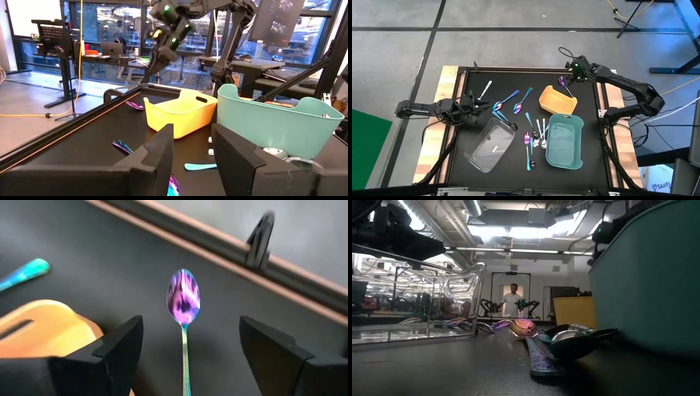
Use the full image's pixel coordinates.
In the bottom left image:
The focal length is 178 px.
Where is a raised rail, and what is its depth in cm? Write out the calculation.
Pixel: (293, 280)
Edges: (216, 263), (229, 235)
Apparent size = sqrt((229 - 216)^2 + (263 - 235)^2) = 31 px
Real size: about 3.9 cm
Depth = focal length * real size / apparent size = 178 * 3.9 / 31 = 22.4 cm
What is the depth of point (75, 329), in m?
0.228
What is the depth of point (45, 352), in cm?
22.5
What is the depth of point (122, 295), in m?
0.240
